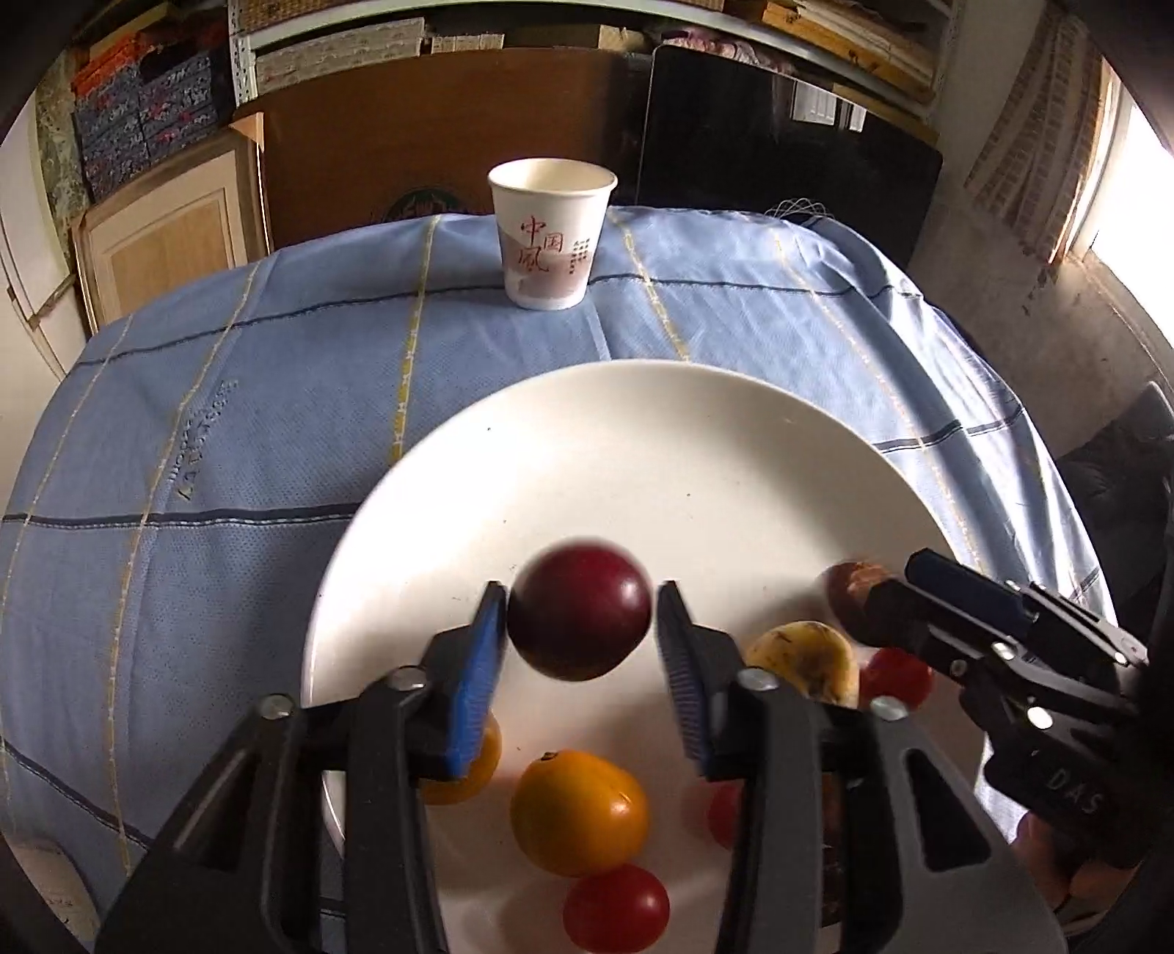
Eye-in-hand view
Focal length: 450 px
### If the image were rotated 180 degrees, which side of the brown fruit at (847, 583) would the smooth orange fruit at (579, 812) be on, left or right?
Right.

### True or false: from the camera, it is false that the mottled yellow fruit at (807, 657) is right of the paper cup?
False.

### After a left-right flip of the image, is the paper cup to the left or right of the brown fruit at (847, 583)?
Right.

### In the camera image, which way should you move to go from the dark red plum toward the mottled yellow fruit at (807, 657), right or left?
Right.

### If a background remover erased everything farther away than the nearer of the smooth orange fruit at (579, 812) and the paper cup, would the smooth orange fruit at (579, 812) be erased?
No.

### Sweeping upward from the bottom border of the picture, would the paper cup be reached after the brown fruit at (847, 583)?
Yes.

